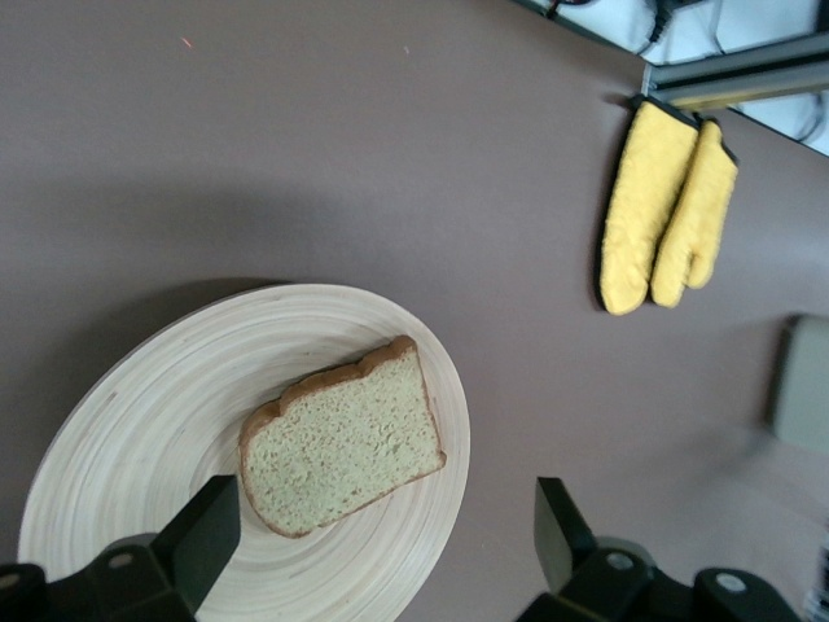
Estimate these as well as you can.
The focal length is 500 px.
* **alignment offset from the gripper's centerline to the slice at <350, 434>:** left: 0.04 m, down: 0.04 m
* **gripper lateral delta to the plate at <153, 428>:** left: 0.15 m
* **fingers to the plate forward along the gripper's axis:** 0.13 m
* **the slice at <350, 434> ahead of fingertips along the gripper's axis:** 0.19 m
